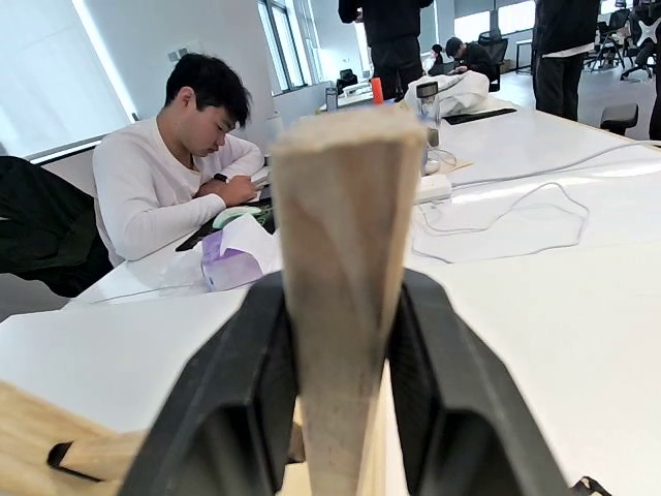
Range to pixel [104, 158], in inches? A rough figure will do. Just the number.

31

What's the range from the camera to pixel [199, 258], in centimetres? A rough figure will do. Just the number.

58

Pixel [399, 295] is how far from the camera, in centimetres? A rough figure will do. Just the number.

7

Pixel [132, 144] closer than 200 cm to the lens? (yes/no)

yes

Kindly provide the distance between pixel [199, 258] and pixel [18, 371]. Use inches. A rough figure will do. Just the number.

12

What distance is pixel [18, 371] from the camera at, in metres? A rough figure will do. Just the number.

0.45

